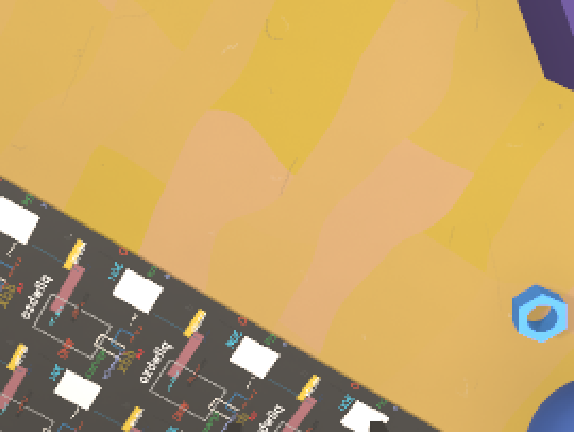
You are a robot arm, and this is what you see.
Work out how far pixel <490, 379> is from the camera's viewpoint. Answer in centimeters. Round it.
31 centimeters.
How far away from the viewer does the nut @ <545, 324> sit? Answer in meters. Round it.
0.30 meters.
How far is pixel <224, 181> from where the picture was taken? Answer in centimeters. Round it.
29 centimeters.
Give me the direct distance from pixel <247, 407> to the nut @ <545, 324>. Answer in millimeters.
822 millimeters.
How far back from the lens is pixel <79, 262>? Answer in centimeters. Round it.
100 centimeters.
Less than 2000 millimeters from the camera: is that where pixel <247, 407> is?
Yes.
